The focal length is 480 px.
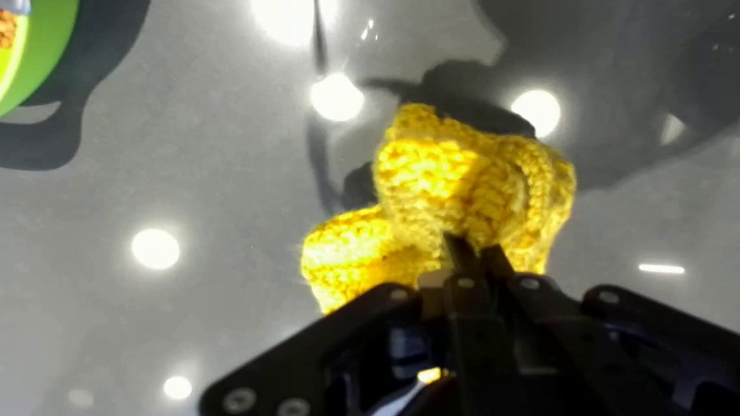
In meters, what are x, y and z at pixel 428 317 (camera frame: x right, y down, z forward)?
(0.015, 0.028, 0.120)

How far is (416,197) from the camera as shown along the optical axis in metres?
0.17

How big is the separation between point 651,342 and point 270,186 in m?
0.24

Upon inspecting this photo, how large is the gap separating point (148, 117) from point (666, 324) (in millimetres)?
283

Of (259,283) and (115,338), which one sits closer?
(259,283)

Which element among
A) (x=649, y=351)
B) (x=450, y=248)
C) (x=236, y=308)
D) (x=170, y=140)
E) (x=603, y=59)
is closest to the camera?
(x=649, y=351)

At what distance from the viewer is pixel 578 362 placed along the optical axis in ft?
0.29

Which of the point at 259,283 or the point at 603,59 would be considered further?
the point at 259,283

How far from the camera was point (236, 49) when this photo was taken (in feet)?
0.89

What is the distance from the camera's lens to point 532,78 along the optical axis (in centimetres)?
27.3

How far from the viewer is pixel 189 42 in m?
0.27

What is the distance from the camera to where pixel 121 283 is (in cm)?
34.6

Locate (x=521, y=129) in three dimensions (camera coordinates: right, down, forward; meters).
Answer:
(0.091, -0.047, 0.286)

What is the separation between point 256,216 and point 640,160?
247mm

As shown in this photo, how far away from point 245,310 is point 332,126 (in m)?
0.16

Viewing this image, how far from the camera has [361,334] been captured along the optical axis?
10.4 centimetres

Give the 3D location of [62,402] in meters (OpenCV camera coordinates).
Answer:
(-0.254, 0.161, 0.403)

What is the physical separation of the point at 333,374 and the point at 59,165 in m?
0.29

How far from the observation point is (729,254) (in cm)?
32.2

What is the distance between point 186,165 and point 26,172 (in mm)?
102

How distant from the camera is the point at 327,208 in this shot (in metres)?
0.31

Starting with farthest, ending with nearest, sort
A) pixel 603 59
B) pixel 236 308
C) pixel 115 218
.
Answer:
pixel 236 308, pixel 115 218, pixel 603 59

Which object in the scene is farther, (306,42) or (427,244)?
(306,42)
